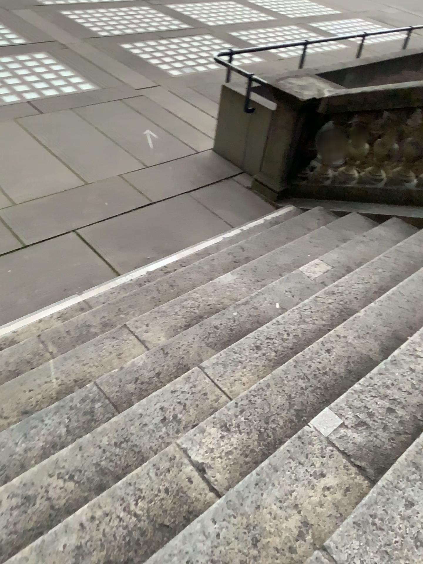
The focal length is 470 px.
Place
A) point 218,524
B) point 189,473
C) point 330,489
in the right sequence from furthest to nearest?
point 189,473
point 330,489
point 218,524

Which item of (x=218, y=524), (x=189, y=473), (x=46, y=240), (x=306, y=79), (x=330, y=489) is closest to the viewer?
(x=218, y=524)

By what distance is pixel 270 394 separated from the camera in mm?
2074

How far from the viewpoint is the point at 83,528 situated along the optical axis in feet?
5.14

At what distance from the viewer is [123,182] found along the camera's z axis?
15.9ft

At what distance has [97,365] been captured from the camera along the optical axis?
101 inches

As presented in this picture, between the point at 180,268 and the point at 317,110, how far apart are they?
6.81ft

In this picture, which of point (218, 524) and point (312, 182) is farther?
point (312, 182)

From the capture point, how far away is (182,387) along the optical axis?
2203mm

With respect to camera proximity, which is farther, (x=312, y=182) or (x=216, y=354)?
(x=312, y=182)

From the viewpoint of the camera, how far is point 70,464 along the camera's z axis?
1846 millimetres

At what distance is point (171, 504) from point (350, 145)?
144 inches

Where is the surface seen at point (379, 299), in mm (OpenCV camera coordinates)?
(944, 133, 2617)

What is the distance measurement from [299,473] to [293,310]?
4.02ft

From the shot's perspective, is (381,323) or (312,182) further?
(312,182)

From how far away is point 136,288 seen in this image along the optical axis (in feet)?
11.3

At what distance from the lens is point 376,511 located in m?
1.43

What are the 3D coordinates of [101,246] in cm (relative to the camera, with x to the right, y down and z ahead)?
(-95, -25, 405)

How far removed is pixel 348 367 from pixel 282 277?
117cm

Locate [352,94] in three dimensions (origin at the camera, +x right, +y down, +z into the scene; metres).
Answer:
(1.24, -1.58, 4.06)

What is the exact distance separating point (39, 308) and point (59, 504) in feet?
6.19

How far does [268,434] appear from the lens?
6.26 feet

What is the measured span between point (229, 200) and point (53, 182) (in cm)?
180
